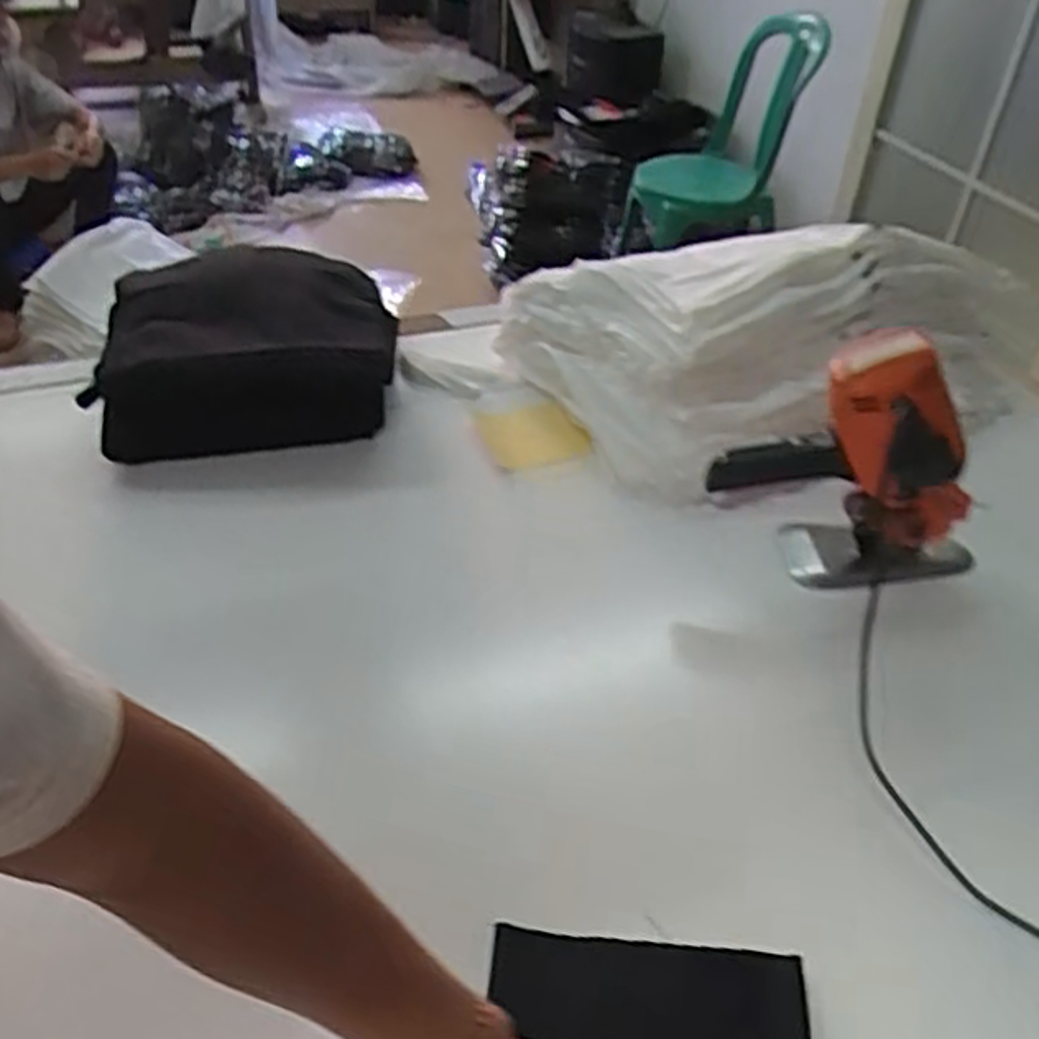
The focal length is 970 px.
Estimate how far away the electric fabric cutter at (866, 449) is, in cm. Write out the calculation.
Opposite edges: (711, 463), (966, 463)
Real size across the line of sight ≈ 22.9 cm
Apparent size = 966 − 711 = 255 px
Distance = focal length × real size ÷ apparent size = 970 × 22.9 ÷ 255 = 87.1 cm
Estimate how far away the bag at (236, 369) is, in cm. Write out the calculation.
Opposite edges: (76, 397), (394, 365)
Real size across the line of sight ≈ 37.3 cm
Apparent size = √((394 − 76)² + (397 − 365)²) = 320 px
Distance = focal length × real size ÷ apparent size = 970 × 37.3 ÷ 320 = 113.1 cm
